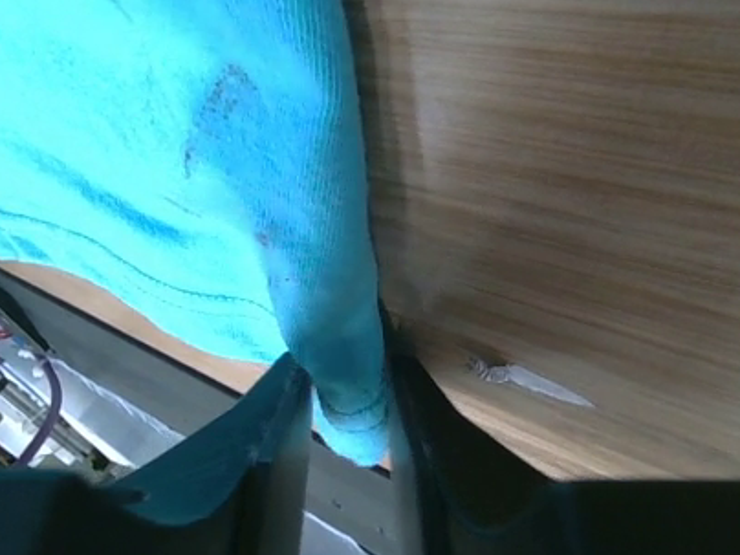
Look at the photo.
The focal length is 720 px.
What's the distance to the surface at x=385, y=2 from the camera position?
Options: 8 centimetres | 5 centimetres
8 centimetres
What depth would a depth sensor at the camera report for the surface at x=457, y=438?
Options: 35 centimetres | 15 centimetres | 23 centimetres | 9 centimetres
9 centimetres
At what distance from the camera does the surface at x=473, y=99 appear?
Options: 33 centimetres | 17 centimetres | 66 centimetres | 8 centimetres
8 centimetres
